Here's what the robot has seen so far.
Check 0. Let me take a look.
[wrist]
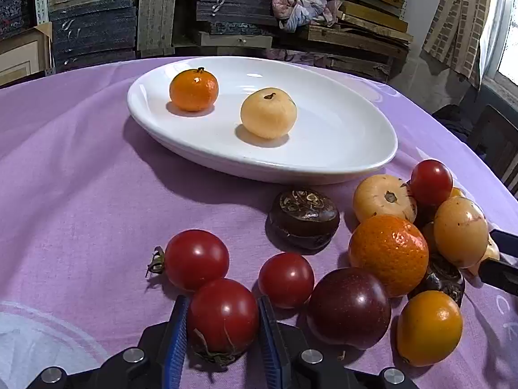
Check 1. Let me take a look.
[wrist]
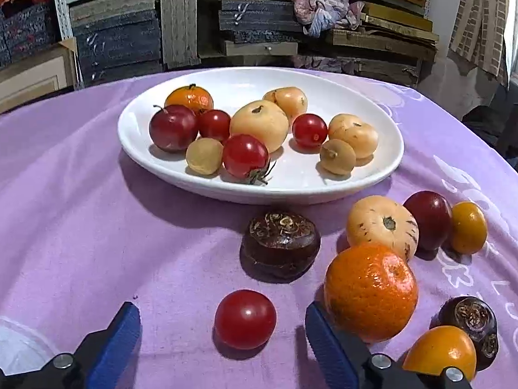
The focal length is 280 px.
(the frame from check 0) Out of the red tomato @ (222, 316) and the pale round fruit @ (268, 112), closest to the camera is the red tomato.
